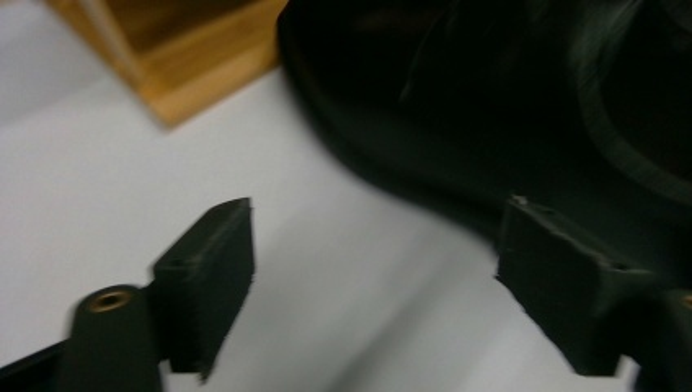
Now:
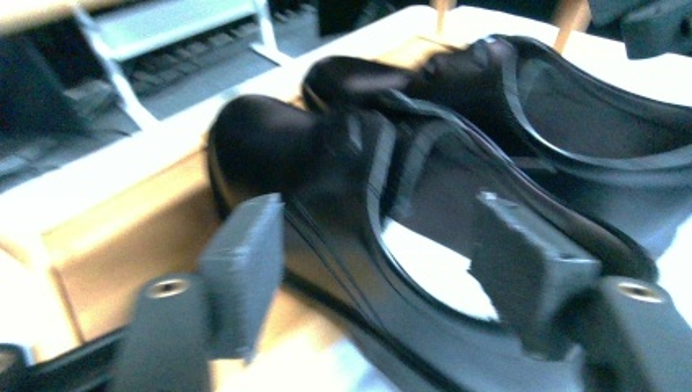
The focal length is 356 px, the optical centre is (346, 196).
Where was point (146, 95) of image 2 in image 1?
out of view
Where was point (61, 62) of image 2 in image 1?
out of view
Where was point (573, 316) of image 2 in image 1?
on the gripper
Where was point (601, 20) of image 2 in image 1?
out of view
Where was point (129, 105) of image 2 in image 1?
out of view
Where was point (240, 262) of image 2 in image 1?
moved
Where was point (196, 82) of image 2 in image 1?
out of view
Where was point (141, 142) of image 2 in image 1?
out of view
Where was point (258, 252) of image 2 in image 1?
on the gripper
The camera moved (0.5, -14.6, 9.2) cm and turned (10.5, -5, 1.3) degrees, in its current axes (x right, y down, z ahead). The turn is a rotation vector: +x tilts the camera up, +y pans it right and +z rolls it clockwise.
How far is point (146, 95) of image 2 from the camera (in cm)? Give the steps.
Same point in image 1: out of view, so can't triangulate
Depth ≈ 191.8 cm
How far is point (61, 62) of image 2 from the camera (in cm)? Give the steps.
Same point in image 1: out of view, so can't triangulate
Depth ≈ 179.9 cm
